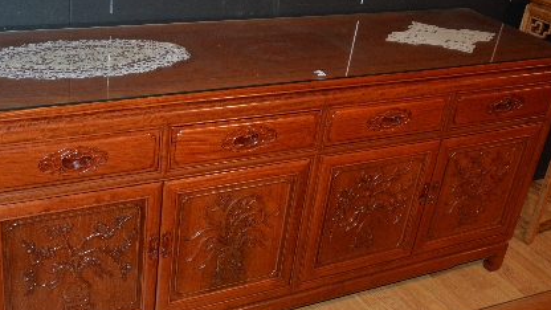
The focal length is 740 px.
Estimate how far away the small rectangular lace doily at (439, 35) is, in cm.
248.0
